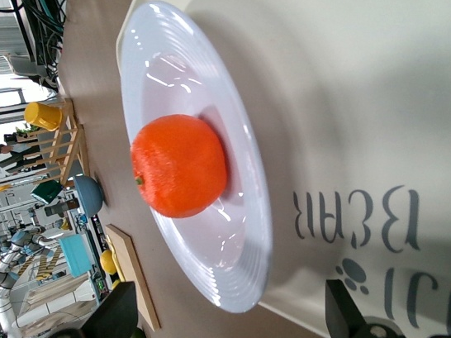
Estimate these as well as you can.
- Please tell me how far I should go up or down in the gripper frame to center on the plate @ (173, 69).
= up 12.3 cm
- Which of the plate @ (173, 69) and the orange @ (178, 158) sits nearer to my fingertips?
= orange
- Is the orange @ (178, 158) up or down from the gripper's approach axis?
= up
